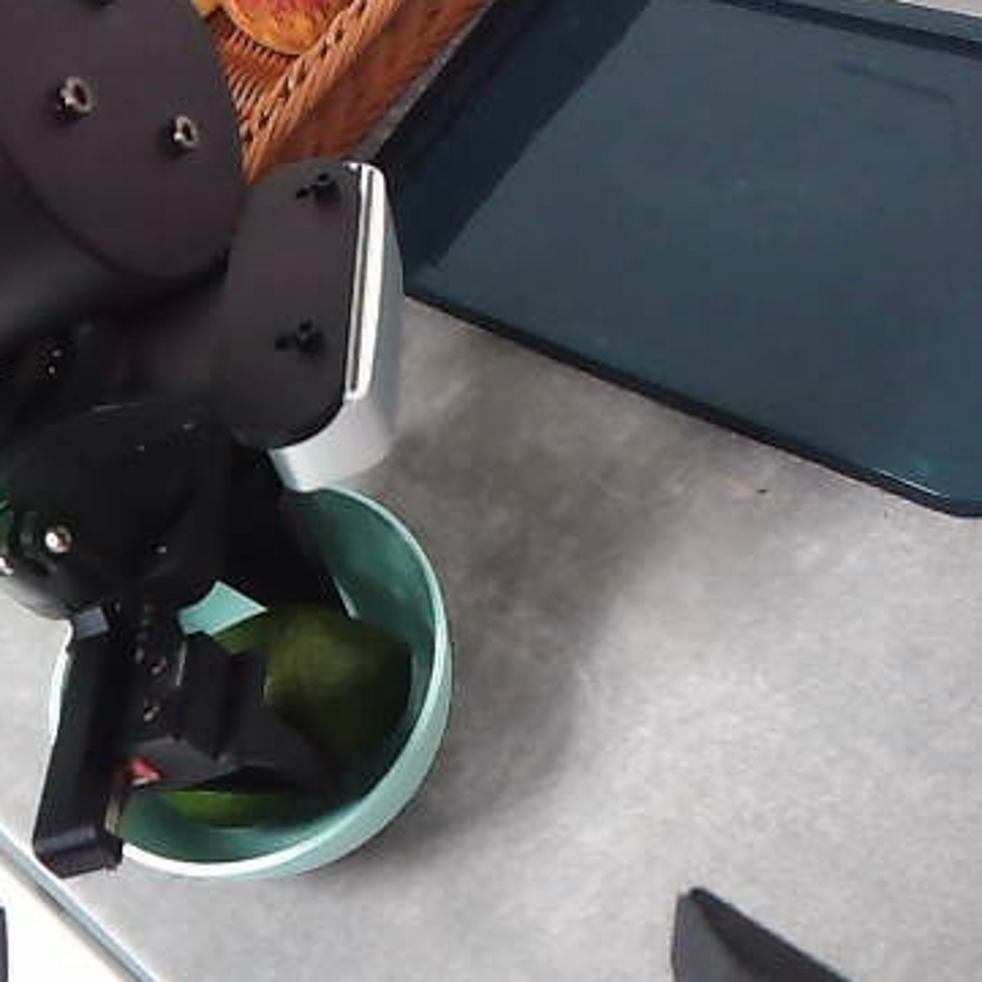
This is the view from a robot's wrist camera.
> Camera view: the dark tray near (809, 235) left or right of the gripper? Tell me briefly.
The dark tray near (809, 235) lies to the gripper's right.
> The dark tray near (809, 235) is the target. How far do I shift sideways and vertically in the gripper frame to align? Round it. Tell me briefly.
Move 15 centimetres right and 5 centimetres up.
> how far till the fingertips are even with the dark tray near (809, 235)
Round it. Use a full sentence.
Ignoring sideways offset, the dark tray near (809, 235) is ahead of the fingertips along the tool axis by 31 centimetres.
